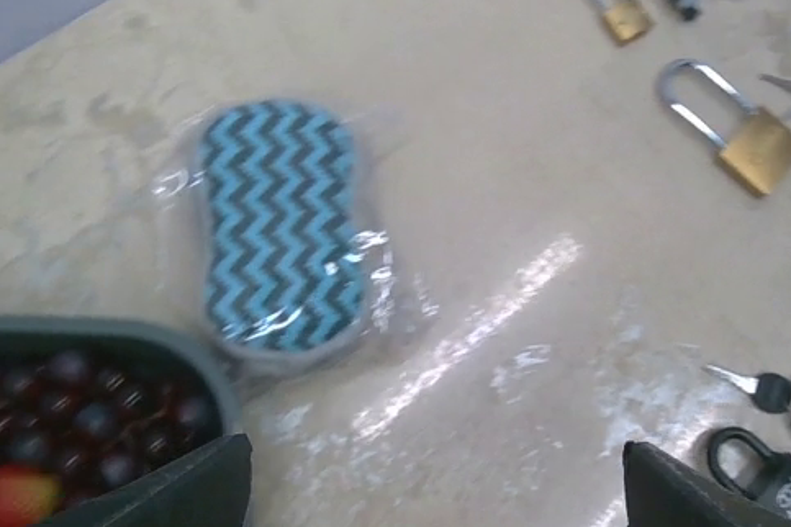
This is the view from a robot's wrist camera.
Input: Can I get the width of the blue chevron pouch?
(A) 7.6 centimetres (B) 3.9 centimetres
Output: A
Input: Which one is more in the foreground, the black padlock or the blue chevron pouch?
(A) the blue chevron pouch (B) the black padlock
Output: A
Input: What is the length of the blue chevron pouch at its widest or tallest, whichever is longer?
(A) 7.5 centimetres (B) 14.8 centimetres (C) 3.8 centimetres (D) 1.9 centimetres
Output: B
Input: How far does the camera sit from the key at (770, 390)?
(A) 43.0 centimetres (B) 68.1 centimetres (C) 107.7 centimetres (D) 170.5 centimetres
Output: A
